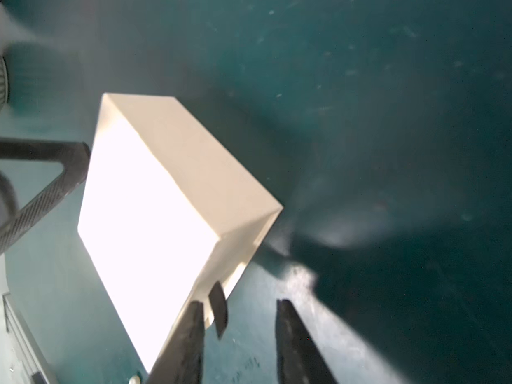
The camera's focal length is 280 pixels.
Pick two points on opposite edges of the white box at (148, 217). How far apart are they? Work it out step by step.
Physical size ≈ 8.6 cm
Endpoints: (96, 269), (222, 145)
Apparent size = sqrt((222 - 96)^2 + (269 - 145)^2) = 177 px
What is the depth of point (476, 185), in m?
0.071
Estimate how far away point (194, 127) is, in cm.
12.8
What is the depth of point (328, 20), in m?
0.091
